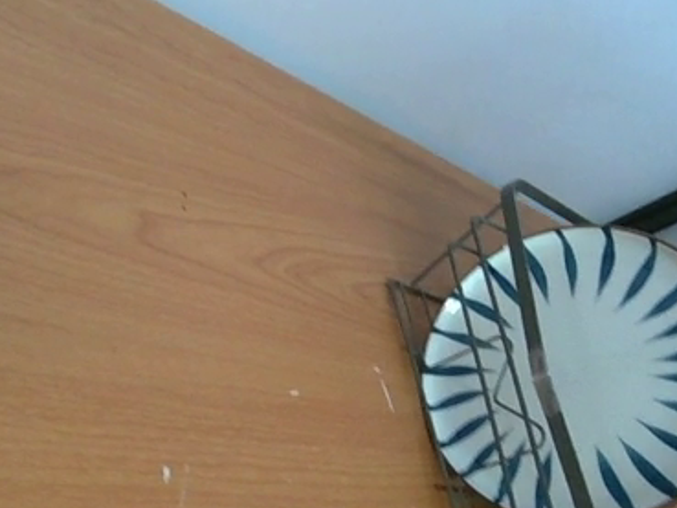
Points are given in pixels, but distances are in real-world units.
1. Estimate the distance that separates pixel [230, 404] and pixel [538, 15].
42.9 cm.
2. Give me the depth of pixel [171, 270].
40.2 cm.
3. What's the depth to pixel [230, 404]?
38.9 cm.
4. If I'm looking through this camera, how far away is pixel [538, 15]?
63.3 cm.
